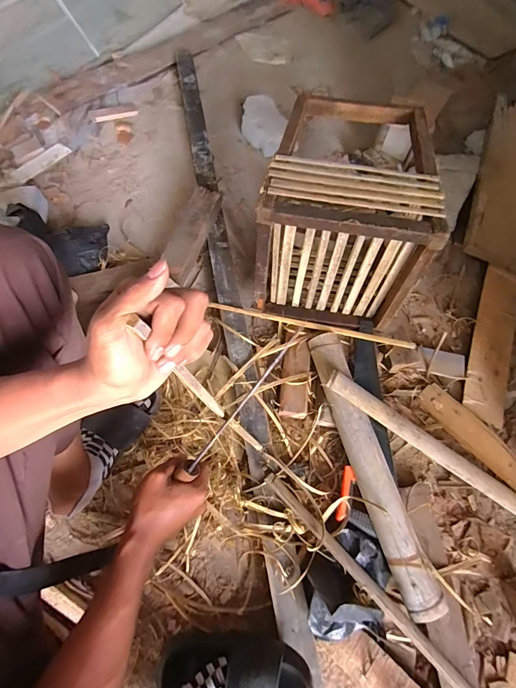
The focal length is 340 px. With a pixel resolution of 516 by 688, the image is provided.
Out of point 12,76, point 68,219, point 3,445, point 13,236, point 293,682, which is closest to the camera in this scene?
point 3,445

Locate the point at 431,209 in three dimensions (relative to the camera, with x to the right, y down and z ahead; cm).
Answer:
(27.0, -20.8, 52.8)

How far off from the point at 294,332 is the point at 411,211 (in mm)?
347

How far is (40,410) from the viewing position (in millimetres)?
273

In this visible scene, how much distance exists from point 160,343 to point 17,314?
205 millimetres

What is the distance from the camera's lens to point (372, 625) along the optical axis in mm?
541

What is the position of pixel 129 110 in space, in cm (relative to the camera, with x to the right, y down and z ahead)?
(-42.9, -77.7, 113.3)

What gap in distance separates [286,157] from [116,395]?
0.519 meters

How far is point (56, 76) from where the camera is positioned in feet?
3.653

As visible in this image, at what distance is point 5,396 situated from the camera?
26.9 centimetres

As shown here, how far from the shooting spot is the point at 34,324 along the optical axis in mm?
370

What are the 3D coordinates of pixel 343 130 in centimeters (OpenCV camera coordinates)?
(29.9, -74.4, 118.4)

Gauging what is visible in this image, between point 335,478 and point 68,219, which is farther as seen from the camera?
point 68,219

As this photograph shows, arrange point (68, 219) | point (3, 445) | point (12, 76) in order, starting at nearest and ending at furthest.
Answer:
point (3, 445) → point (68, 219) → point (12, 76)

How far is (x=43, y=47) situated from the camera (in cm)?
110.1

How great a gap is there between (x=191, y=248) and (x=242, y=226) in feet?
0.623

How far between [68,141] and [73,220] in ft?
1.019

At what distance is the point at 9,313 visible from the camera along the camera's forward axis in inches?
13.59

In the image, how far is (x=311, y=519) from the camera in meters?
0.598

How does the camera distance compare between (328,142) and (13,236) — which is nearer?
(13,236)

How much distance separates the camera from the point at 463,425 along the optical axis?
2.370ft

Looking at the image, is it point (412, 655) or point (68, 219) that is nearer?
point (412, 655)

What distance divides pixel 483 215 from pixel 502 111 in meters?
0.456
